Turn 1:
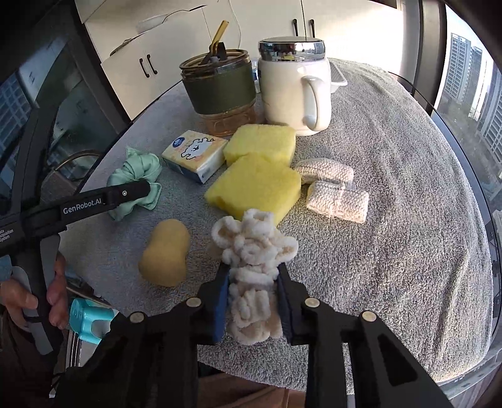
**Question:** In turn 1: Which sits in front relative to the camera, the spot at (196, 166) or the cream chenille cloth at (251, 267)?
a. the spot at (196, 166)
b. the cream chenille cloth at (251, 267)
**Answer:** b.

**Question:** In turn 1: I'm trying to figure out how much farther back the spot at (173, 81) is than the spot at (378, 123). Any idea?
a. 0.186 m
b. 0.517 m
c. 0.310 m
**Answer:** b.

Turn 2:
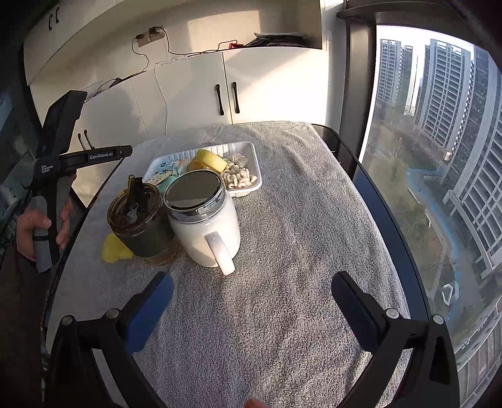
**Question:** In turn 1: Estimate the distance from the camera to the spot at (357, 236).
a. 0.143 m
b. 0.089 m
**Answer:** a.

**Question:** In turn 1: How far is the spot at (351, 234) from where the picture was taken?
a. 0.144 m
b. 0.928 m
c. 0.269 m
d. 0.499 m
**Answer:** a.

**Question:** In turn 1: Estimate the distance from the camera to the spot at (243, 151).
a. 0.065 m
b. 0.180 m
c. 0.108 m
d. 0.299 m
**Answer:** b.

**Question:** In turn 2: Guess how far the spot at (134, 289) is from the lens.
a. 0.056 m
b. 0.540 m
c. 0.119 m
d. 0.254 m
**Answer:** d.

